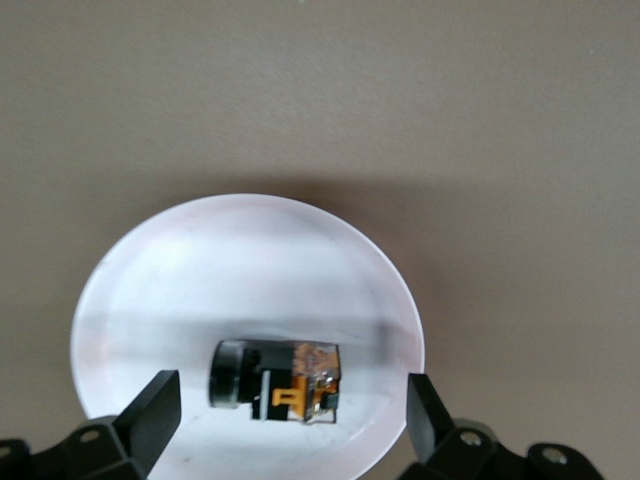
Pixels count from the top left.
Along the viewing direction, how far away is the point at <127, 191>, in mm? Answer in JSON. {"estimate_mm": 200}
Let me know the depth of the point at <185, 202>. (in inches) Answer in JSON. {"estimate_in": 8.0}
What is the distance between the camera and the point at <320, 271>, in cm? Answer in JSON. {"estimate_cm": 20.6}
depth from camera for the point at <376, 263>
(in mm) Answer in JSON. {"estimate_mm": 200}
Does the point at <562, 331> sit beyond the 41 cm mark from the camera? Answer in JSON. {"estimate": false}
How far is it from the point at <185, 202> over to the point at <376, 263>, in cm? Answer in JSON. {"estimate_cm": 10.5}
